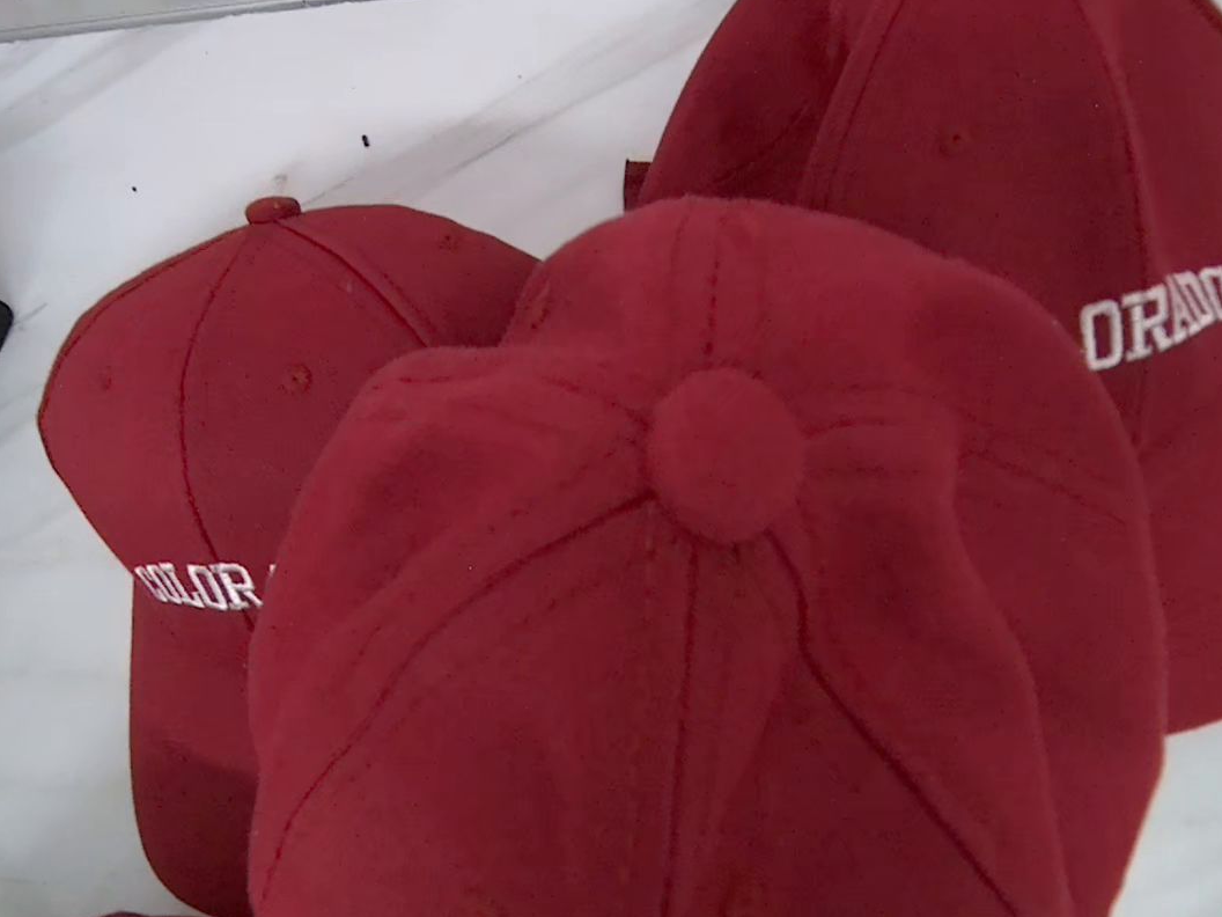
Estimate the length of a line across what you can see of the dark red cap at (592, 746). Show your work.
Real span ~ 12.6 cm
Edges: (259, 746), (1162, 746)
Apparent span = 1162 - 259 = 903 px
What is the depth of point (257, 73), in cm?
33.7
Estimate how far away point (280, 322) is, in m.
0.21
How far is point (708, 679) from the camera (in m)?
0.09
